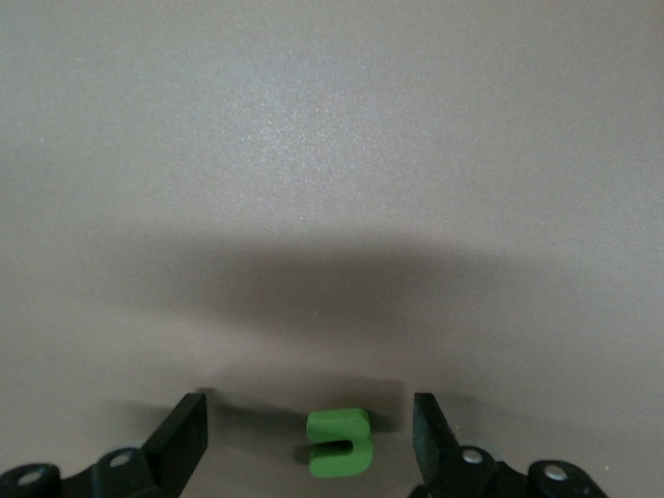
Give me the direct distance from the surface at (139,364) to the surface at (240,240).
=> approximately 6.2 centimetres
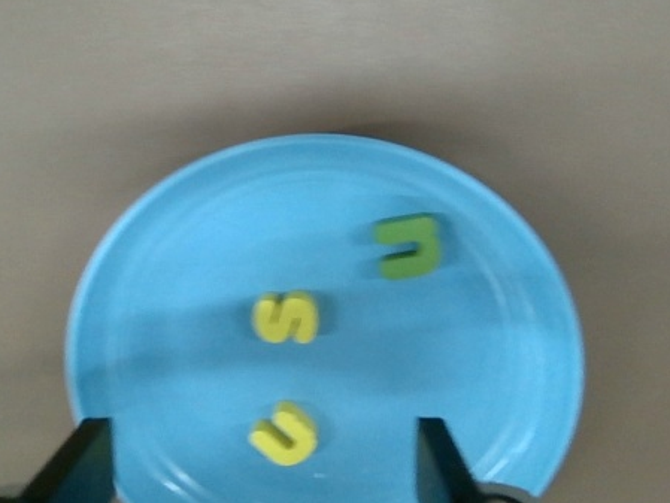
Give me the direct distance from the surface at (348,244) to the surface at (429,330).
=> approximately 4.9 centimetres
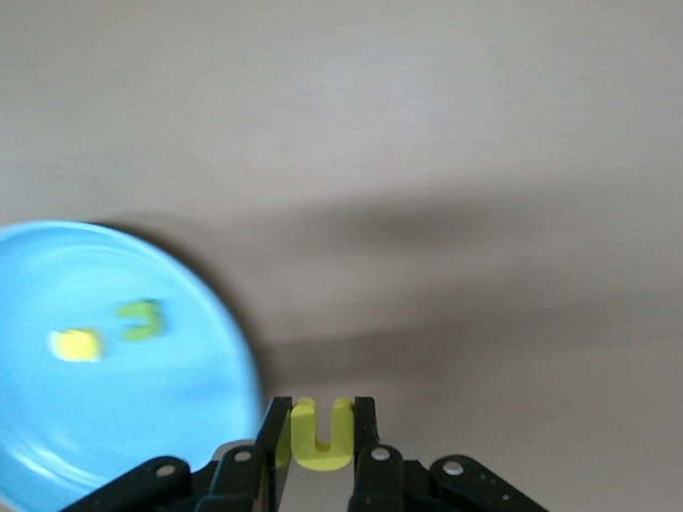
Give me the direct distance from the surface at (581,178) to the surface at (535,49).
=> approximately 6.8 centimetres
